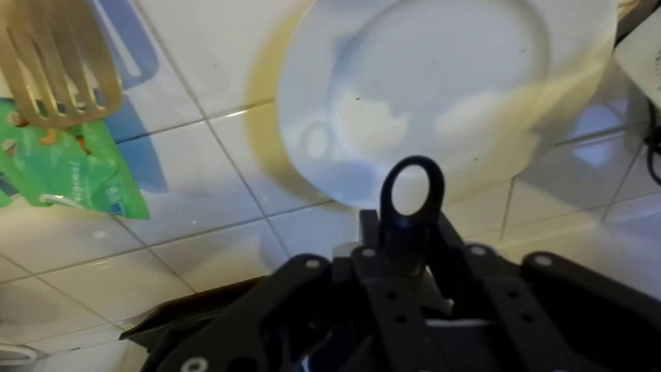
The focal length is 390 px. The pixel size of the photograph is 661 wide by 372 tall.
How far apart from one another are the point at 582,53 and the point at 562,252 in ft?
0.959

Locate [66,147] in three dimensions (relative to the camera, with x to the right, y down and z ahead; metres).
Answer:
(-0.166, -0.024, 0.245)

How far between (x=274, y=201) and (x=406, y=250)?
184 millimetres

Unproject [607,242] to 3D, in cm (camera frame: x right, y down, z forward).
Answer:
(32.1, 6.6, 44.8)

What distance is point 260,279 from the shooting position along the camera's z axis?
41.3 centimetres

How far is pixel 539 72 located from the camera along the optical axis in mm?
250

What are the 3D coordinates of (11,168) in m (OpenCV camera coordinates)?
(-0.205, -0.011, 0.251)

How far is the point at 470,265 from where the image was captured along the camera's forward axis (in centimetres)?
11.8

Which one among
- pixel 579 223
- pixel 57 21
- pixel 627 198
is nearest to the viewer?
pixel 57 21

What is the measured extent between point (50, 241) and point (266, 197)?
0.617 feet

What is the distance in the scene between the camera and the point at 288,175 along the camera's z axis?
30.9 centimetres

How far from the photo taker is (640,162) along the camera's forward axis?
35.1 cm

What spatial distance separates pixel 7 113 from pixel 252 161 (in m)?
0.146

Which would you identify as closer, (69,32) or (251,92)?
(69,32)

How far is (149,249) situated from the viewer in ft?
1.168

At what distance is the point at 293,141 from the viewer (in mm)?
257

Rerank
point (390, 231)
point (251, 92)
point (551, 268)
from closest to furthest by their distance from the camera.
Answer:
point (551, 268), point (390, 231), point (251, 92)

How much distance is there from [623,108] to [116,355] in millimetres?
586

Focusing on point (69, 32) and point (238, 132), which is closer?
point (69, 32)

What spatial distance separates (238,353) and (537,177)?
340 mm

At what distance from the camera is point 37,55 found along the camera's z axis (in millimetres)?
197

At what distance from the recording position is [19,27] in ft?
0.626

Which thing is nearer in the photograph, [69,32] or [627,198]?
[69,32]
